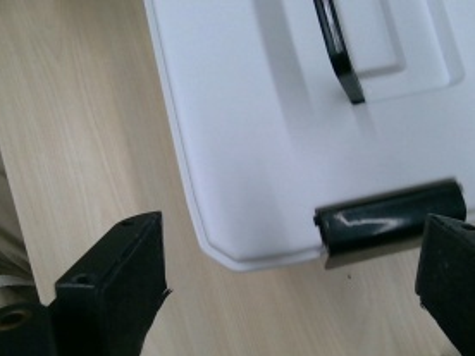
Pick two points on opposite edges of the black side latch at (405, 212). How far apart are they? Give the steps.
Real size ~ 6.8 cm
Opposite edges: (321, 234), (464, 197)
Size in the image = sqrt((464 - 321)**2 + (234 - 197)**2) = 148 px
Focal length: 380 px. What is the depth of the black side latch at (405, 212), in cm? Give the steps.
Distance from the camera = focal length * real size / size in the image = 380 * 6.8 / 148 = 17.5 cm
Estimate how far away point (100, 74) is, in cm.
32.5
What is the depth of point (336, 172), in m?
0.17
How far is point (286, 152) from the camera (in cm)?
16.9
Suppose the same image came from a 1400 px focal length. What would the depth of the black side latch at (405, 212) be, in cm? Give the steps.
Distance from the camera = focal length * real size / size in the image = 1400 * 6.8 / 148 = 64.3 cm
